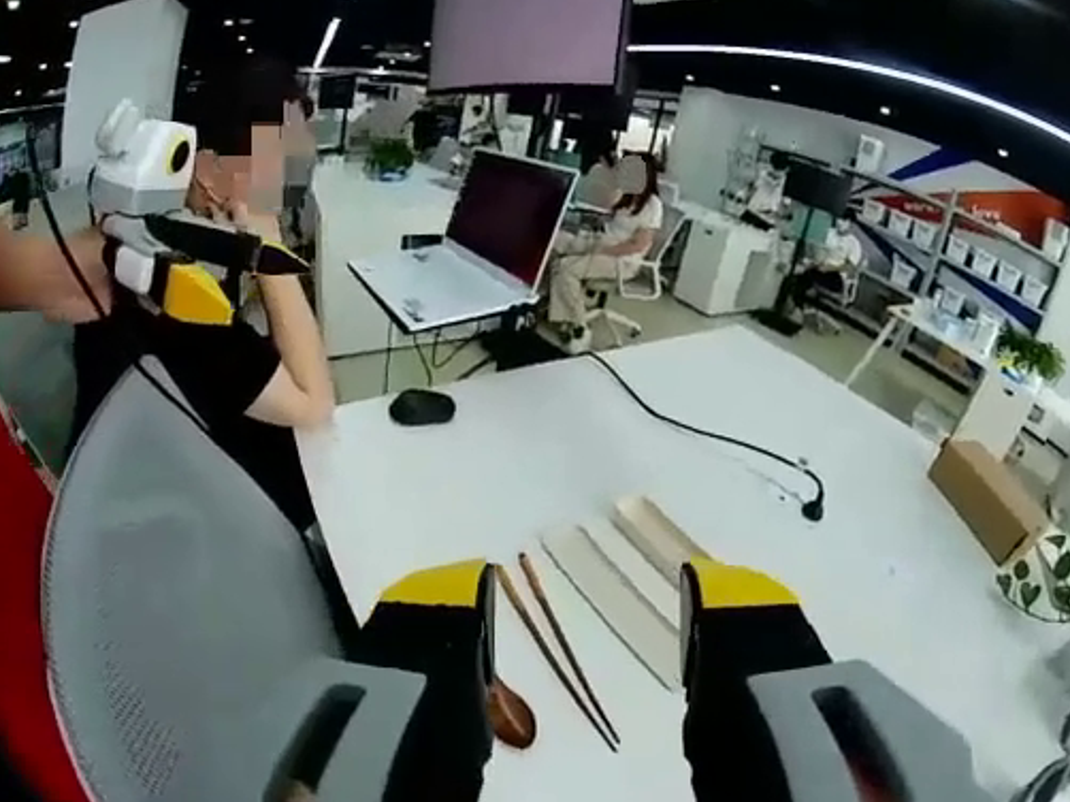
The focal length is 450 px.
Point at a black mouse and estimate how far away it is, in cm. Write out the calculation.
Location: (423, 410)
Opposite edges: (388, 408), (455, 408)
Size in pixels = 455 - 388 = 67 px
True size: about 10.0 cm
Depth = focal length * true size / size in pixels = 450 * 10.0 / 67 = 67.2 cm
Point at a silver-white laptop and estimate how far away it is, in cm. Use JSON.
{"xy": [482, 239], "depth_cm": 90.3}
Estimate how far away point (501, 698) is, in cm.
30.7
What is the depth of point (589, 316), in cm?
276.8
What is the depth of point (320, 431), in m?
0.565
